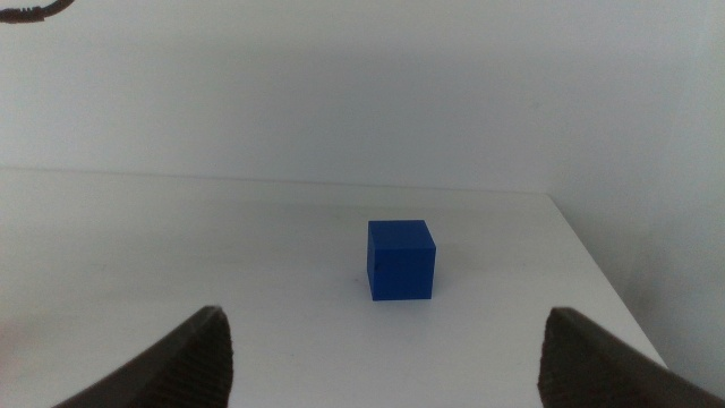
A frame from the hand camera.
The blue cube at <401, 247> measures 5.5 centimeters across.
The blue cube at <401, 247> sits 41.1 centimeters from the camera.
